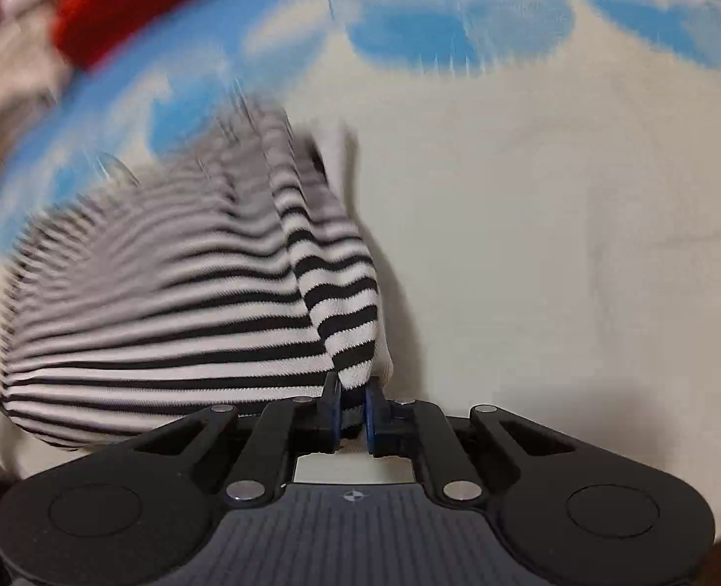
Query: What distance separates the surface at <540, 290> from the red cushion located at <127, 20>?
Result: Just about 1.017 m.
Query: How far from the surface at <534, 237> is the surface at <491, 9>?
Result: The distance is about 0.303 m.
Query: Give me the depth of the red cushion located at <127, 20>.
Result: Roughly 0.571 m from the viewpoint.
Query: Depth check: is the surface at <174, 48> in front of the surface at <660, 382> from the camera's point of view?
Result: no
